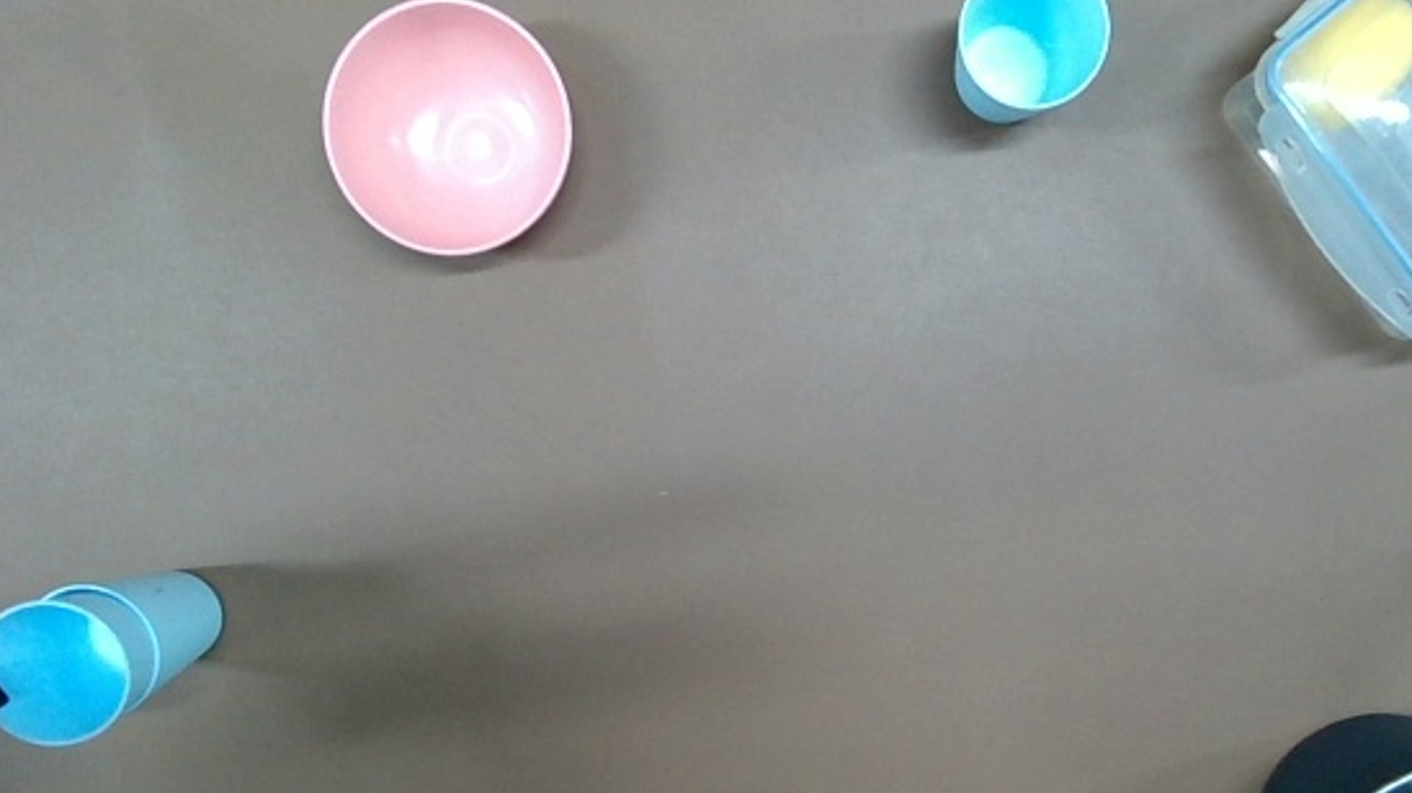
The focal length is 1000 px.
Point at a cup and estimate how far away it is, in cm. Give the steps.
Position in the image: (1037, 24)
Endpoints: (959, 37), (1109, 37)
Size in the image = 1109 − 959 = 150 px
Actual size ≈ 8.2 cm
Distance from the camera = focal length × actual size ÷ size in the image = 1000 × 8.2 ÷ 150 = 54.7 cm
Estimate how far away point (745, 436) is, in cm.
60.9
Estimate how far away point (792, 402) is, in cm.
60.6
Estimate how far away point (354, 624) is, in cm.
62.6
